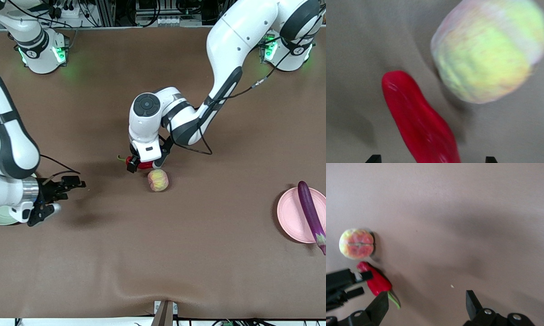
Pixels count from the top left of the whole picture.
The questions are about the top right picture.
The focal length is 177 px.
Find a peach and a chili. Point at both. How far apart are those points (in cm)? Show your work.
Peach: pixel (491, 48), depth ≈ 11.0 cm
Chili: pixel (423, 139), depth ≈ 14.7 cm
Difference in the image plane ≈ 8.0 cm
Depth difference = 14.7 − 11.0 = 3.7 cm
Total distance = √(difference in the image plane² + depth difference²) = √(8.0² + 3.7²) = 8.8 cm
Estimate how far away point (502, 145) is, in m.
0.186
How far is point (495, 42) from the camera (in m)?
0.110
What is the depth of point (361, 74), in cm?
15.3
